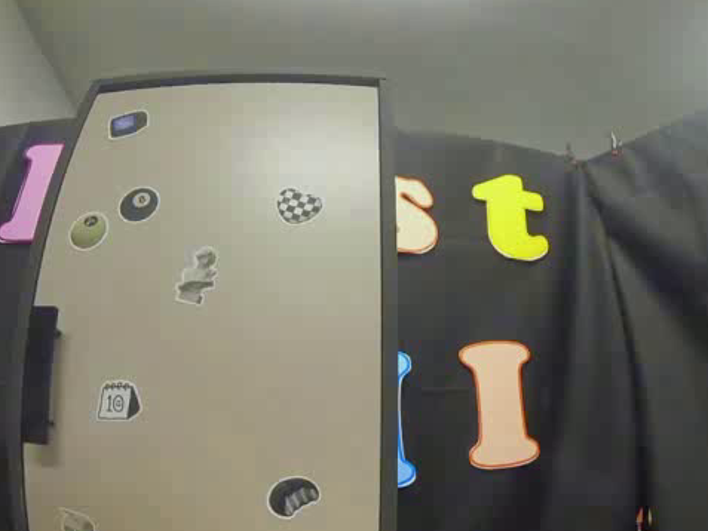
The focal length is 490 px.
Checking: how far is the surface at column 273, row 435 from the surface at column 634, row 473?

Just about 77.1 centimetres.

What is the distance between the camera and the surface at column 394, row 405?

41.3 centimetres, roughly.

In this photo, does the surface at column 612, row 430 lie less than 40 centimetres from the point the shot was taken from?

no

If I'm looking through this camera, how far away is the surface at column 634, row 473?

73.3 centimetres from the camera.

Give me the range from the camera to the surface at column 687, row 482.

The surface at column 687, row 482 sits about 63.0 centimetres away.

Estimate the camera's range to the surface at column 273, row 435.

39.3 centimetres from the camera.

